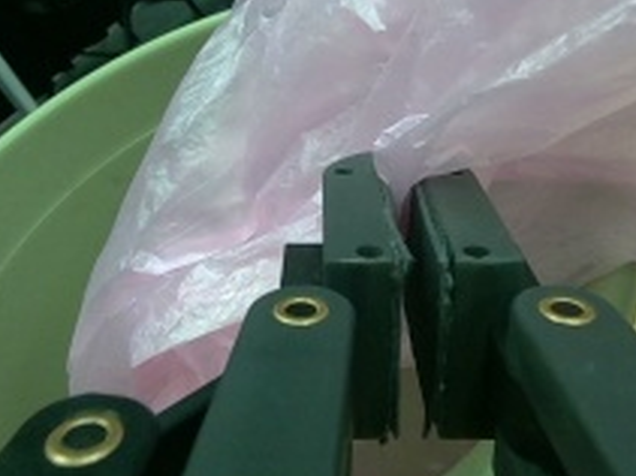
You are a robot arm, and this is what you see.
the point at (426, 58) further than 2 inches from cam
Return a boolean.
True
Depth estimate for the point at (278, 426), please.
2.3 inches.
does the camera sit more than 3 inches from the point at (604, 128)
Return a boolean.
True
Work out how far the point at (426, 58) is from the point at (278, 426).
3.0 inches.
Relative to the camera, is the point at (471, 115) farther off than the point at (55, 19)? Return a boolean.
False
